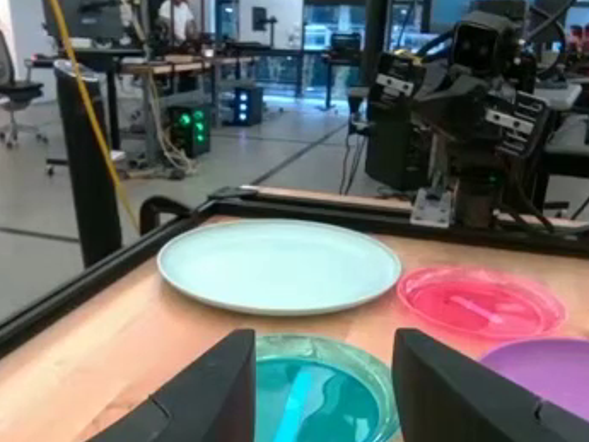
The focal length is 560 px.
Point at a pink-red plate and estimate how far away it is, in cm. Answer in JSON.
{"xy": [480, 302], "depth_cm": 55.7}
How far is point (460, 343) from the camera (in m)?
0.49
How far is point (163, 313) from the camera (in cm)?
52.5
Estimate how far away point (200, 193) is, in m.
4.18
